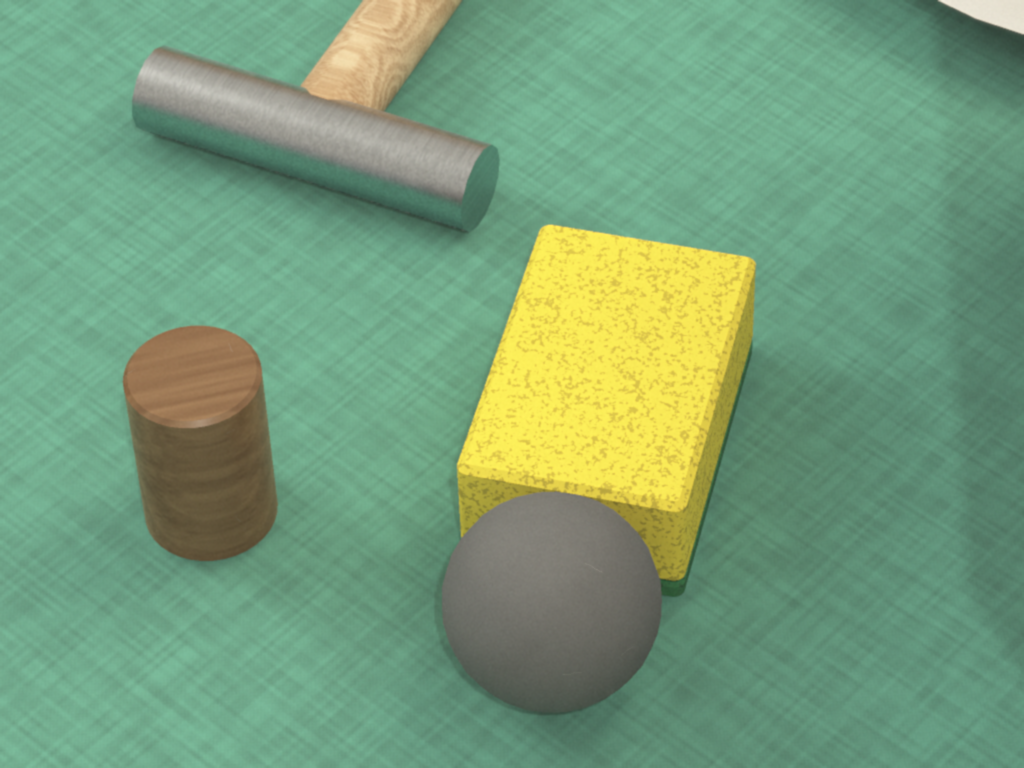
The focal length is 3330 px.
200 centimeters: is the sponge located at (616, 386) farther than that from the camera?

No.

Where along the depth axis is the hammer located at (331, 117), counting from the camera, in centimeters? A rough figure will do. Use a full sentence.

The estimated depth of the hammer located at (331, 117) from the camera is 98 centimeters.

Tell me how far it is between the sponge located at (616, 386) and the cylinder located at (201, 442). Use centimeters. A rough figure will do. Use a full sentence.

The vector from the sponge located at (616, 386) to the cylinder located at (201, 442) has a length of 11 centimeters.

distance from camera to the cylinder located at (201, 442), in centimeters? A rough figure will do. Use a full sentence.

From the lens, the cylinder located at (201, 442) is about 87 centimeters away.

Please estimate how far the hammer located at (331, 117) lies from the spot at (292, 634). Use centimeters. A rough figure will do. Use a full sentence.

The hammer located at (331, 117) and the spot at (292, 634) sit about 17 centimeters from each other.

